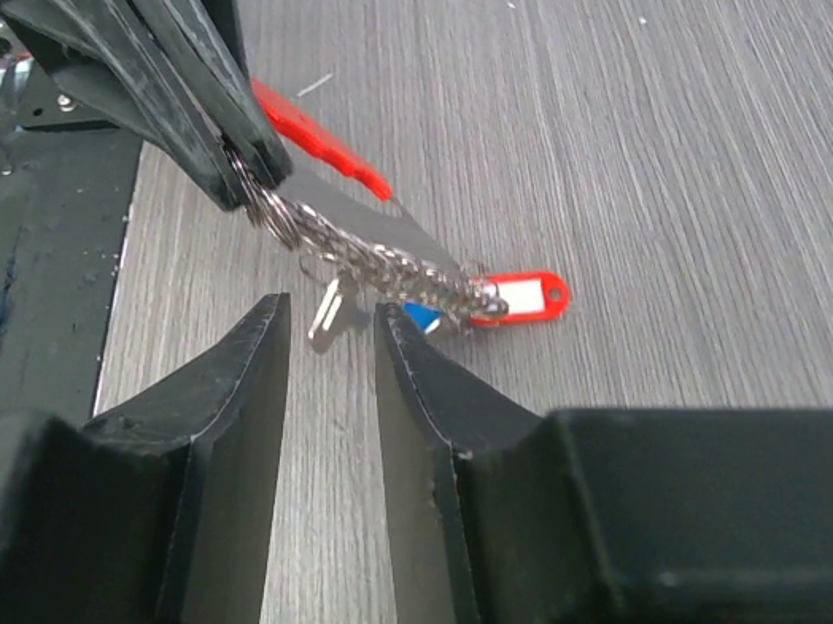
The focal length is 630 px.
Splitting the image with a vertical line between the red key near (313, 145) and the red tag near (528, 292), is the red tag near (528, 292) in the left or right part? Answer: Right
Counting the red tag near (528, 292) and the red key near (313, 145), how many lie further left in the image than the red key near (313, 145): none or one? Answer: None
